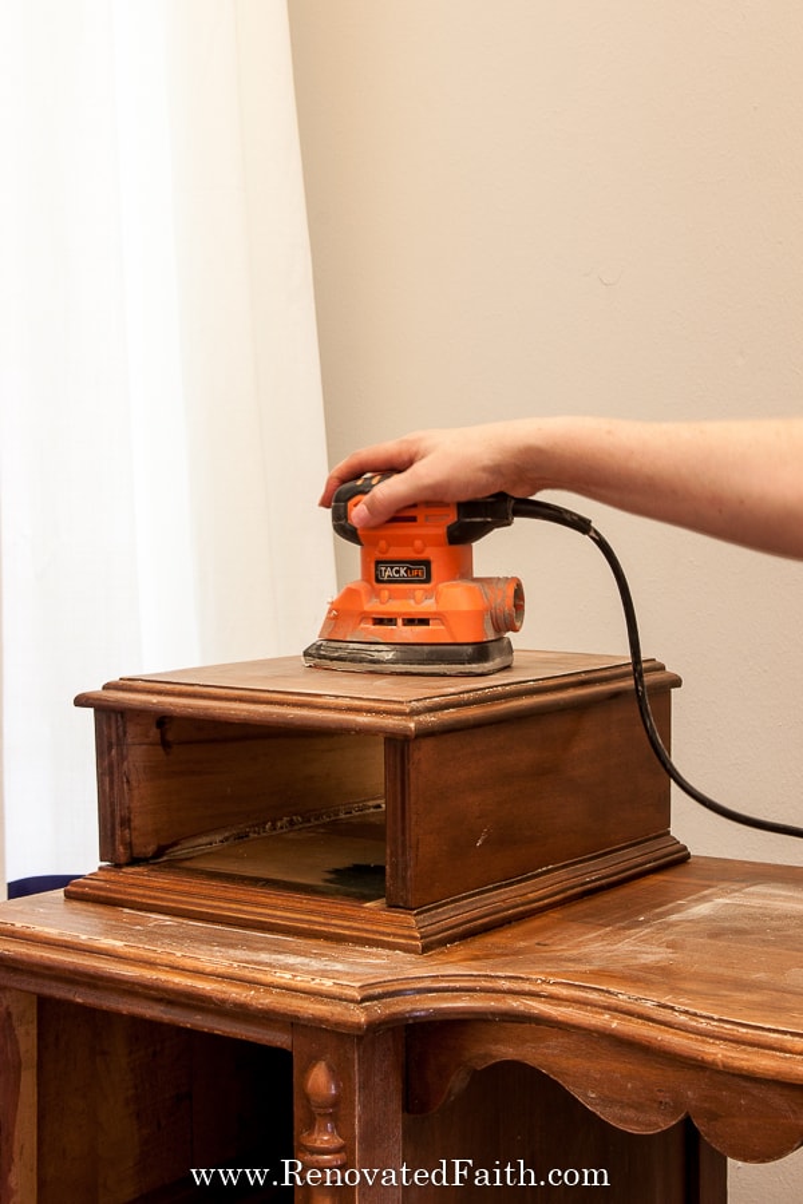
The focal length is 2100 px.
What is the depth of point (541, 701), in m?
1.44
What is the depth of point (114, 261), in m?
1.90
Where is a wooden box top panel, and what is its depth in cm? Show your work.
Pixel: (375, 693)
Edges: (80, 698), (675, 682)
Apparent span = √((675 − 80)² + (698 − 682)²) = 595 px
Physical span ≈ 40.3 cm
Depth = focal length × physical span ÷ apparent span = 2100 × 40.3 ÷ 595 = 142.2 cm
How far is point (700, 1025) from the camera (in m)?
1.20
